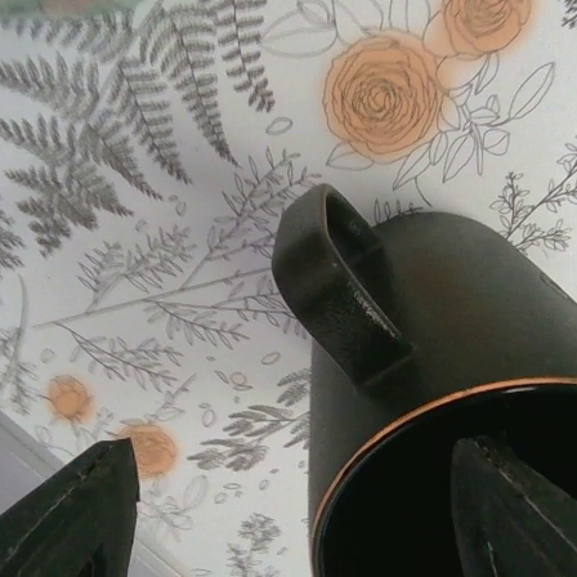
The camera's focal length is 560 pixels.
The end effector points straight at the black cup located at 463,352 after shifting 3.3 cm right and 1.1 cm up.
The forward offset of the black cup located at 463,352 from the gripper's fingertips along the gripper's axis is 1.9 cm.
